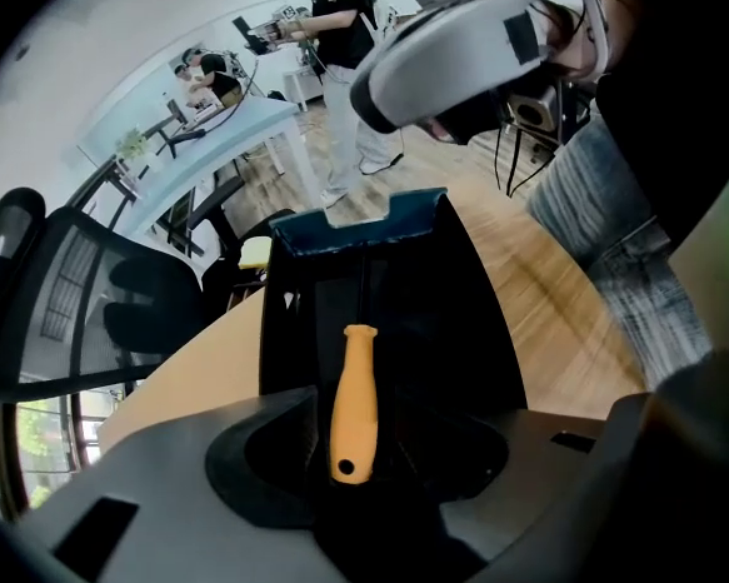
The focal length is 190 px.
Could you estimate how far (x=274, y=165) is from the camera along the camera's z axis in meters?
1.763

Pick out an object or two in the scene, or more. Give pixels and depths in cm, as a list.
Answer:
- orange-handled screwdriver (353, 402): 9.2 cm
- open black box (469, 318): 12.4 cm

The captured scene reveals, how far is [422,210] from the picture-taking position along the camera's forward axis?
0.445 feet

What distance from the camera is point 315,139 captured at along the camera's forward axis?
192.2cm

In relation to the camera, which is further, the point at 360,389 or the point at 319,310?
the point at 319,310

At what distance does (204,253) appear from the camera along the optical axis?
44.62 inches

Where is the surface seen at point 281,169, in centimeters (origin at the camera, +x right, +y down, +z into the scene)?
(-83.2, -125.9, 165.3)

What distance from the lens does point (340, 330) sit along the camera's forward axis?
0.134 m

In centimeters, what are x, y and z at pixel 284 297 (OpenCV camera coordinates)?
(-5.6, 0.4, 12.6)

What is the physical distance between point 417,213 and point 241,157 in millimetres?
3219

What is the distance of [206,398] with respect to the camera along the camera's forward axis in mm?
128

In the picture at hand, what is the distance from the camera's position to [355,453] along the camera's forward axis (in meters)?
0.077

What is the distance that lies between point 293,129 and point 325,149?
1561 millimetres

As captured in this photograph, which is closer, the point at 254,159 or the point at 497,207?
the point at 497,207

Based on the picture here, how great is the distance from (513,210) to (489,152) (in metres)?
2.283

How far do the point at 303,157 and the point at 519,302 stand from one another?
0.848 m

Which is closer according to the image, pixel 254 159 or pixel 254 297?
pixel 254 297

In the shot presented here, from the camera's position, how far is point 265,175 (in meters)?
1.703
